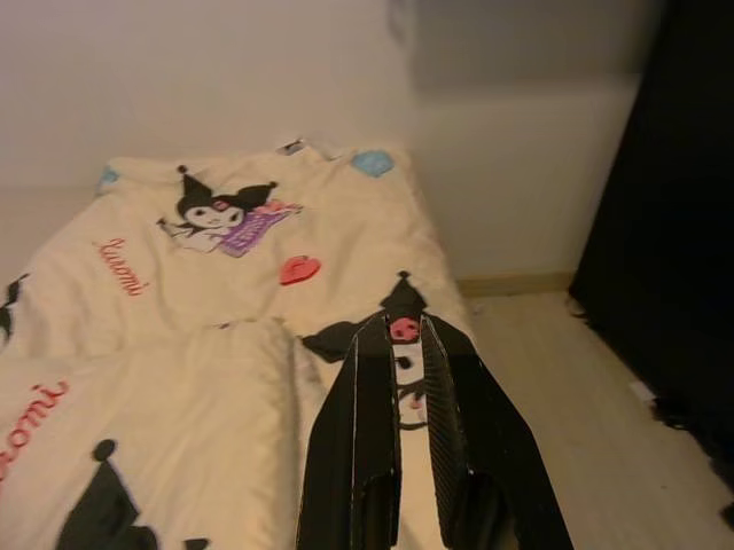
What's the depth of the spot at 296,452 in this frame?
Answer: 42.3 cm.
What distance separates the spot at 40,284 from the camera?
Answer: 66.9 cm.
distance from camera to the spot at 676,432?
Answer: 94.4 cm.
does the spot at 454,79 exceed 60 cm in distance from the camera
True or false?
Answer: True.
